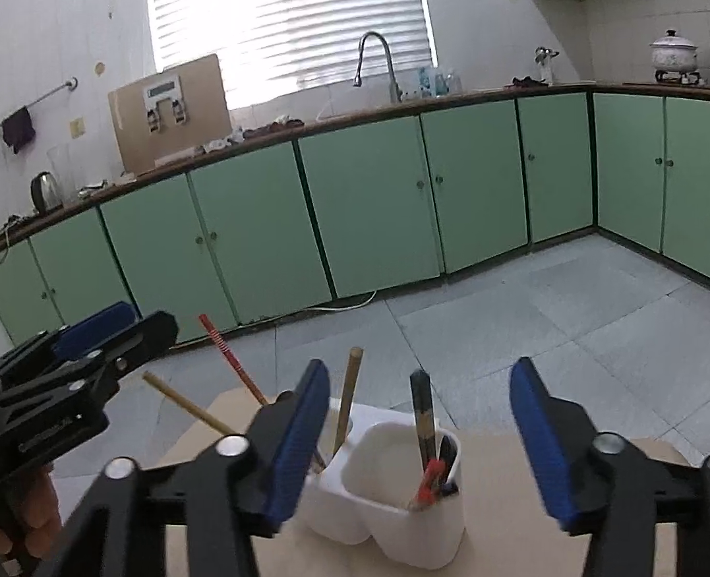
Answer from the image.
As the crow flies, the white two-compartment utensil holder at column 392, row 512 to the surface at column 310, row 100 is 2.00 m.
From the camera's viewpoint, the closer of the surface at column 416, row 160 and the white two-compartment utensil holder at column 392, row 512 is the white two-compartment utensil holder at column 392, row 512.
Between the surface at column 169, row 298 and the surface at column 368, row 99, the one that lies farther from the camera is the surface at column 368, row 99.
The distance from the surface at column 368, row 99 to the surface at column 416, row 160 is 0.64 m.
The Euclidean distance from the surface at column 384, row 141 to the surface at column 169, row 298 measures 1.10 m.
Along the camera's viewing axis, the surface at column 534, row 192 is 1.70 m out.
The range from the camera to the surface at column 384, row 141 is 1.48 m.
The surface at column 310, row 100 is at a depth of 1.89 m.
